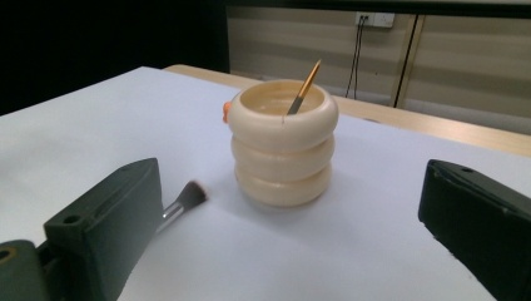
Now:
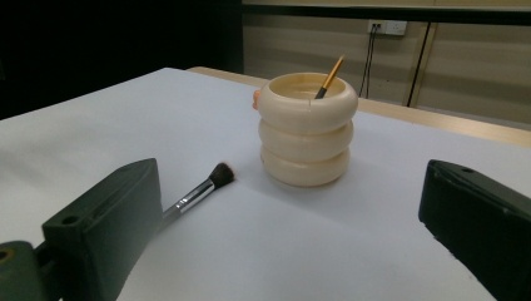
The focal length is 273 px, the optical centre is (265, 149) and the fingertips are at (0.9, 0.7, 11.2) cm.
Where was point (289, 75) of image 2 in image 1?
[264, 84]
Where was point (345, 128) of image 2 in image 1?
[324, 144]
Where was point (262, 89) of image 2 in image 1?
[232, 101]
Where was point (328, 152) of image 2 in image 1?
[306, 171]
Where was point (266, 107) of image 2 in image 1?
[236, 122]
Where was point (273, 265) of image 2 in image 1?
out of view
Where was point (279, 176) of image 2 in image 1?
[255, 195]
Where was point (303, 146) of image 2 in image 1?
[278, 165]
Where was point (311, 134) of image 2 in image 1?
[286, 153]
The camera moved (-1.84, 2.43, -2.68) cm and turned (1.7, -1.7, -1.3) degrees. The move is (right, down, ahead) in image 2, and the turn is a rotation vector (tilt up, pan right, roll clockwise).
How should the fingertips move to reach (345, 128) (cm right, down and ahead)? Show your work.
Match in image 1: (324, 144)
Lens distortion: small
Corrected for the turn = (324, 144) rotated by (-1.7, 1.7, 1.3) degrees = (333, 154)
Shift in y = 154 - 128 = 26 px
Pixels from centre = 154 - 149 = 5 px
Depth = (focal length × move down - pixels from centre × move ahead) / shift = (273 × 2.43 - 5 × (-2.68)) / 26 = (663.39 - (-13.4)) / 26 = 676.79 / 26 = 26.0 cm
Right of the camera = (x - centre x) × depth / focal length = (345 - 265) × 26.0 / 273 = 7.6 cm
Down from the camera = (y - centre y) × depth / focal length = (128 - 149) × 26.0 / 273 = -2.0 cm
Offset = (right, down, depth) - fingertips = (7.6, -2.0, 26.0) - (0.9, 0.7, 11.2) = (6.7, -2.7, 14.8) cm
Between the fingers? no
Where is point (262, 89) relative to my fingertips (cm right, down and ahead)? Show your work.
Match in image 1: (232, 101)
Lens distortion: small
Corrected for the turn = (232, 101) rotated by (-1.7, 1.7, 1.3) degrees = (241, 109)
Shift in x = 241 - 262 = -21 px
Pixels from centre = 241 - 265 = -24 px
Depth = (focal length × move right - pixels from centre × move ahead) / shift = (273 × (-1.84) - (-24) × (-2.68)) / (-21) = (-502.32 - 64.32) / (-21) = -566.64 / (-21) = 27.0 cm
Right of the camera = (x - centre x) × depth / focal length = (262 - 265) × 27.0 / 273 = -0.3 cm
Down from the camera = (y - centre y) × depth / focal length = (89 - 149) × 27.0 / 273 = -5.9 cm
Offset = (right, down, depth) - fingertips = (-0.3, -5.9, 27.0) - (0.9, 0.7, 11.2) = (-1.2, -6.6, 15.8) cm
Between the fingers? no
